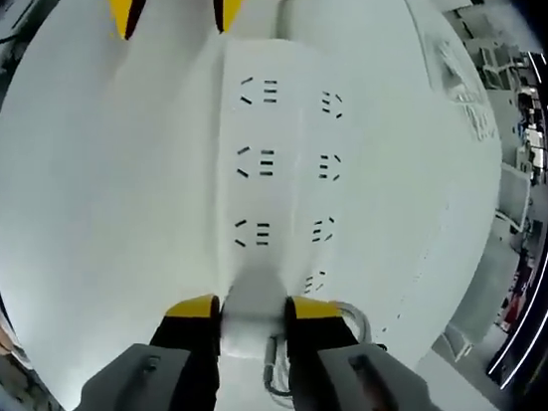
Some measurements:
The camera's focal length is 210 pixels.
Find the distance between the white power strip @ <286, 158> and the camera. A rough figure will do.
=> 126 mm
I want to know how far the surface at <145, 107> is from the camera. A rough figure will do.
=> 118 mm
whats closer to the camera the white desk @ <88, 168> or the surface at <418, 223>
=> the white desk @ <88, 168>
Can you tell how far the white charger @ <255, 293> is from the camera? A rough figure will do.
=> 115 mm
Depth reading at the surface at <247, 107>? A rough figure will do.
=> 117 mm
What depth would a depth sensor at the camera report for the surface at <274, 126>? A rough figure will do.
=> 121 mm
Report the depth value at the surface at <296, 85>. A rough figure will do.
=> 117 mm
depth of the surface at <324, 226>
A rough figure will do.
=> 149 mm
